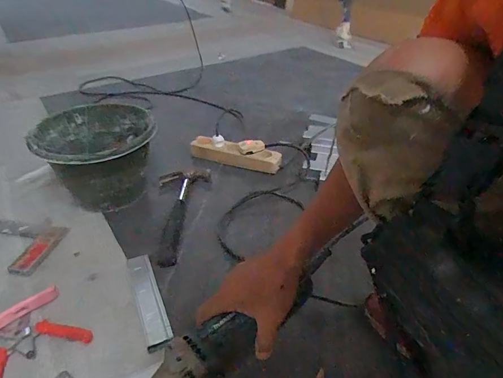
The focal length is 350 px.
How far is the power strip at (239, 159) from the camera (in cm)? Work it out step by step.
Opposite edges: (190, 144), (281, 164)
Actual size ~ 24.8 cm
Apparent size = sqrt((281 - 190)**2 + (164 - 144)**2) = 93 px
Depth = focal length * actual size / apparent size = 350 * 24.8 / 93 = 93.3 cm
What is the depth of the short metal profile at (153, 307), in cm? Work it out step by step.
Opposite edges: (137, 256), (160, 344)
Actual size ~ 14.9 cm
Apparent size = sqrt((160 - 137)**2 + (344 - 256)**2) = 91 px
Depth = focal length * actual size / apparent size = 350 * 14.9 / 91 = 57.3 cm
